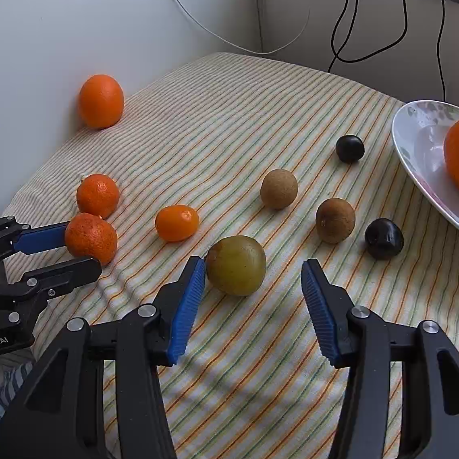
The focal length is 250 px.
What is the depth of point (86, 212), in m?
0.161
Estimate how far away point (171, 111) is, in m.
0.273
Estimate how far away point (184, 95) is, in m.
0.293
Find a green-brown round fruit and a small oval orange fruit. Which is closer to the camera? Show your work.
Green-brown round fruit: at (236, 262), depth: about 10.9 cm
Small oval orange fruit: at (176, 221), depth: about 15.1 cm
Comparison: 10.9 < 15.1
Answer: green-brown round fruit
